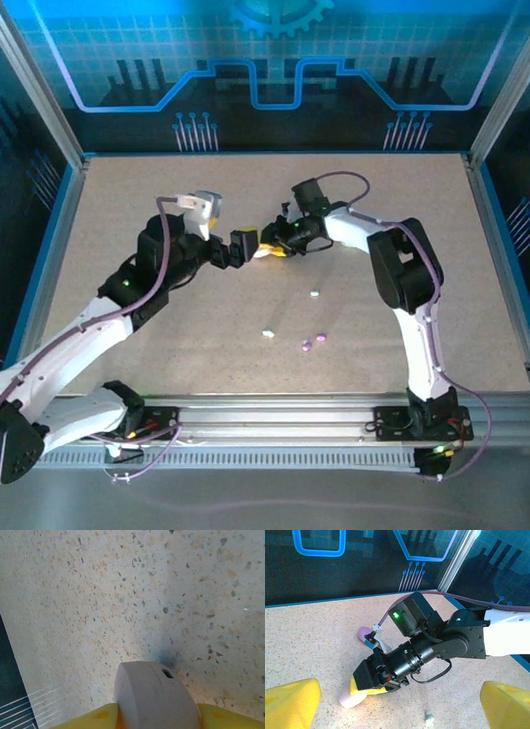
### Horizontal and vertical move so the jaws point at the pink-cream oval charging case at pixel (157,713)?
Left 0.2 centimeters; up 1.4 centimeters.

